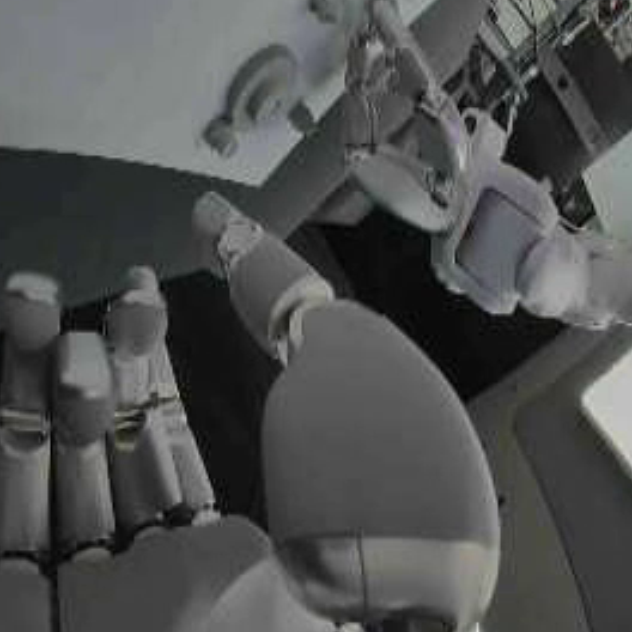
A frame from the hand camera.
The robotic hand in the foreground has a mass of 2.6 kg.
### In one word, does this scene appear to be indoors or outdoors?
Indoors

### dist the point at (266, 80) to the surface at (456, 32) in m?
0.431 metres.

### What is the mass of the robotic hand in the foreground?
The robotic hand has a mass of 2.6 kg.

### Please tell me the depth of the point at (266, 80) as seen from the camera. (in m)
0.194 metres.

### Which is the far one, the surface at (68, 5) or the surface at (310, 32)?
The surface at (310, 32).

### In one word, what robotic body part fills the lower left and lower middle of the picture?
Hand

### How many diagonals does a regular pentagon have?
Five diagonals

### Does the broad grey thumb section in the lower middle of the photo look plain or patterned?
It looks plain, with a smooth grey surface.

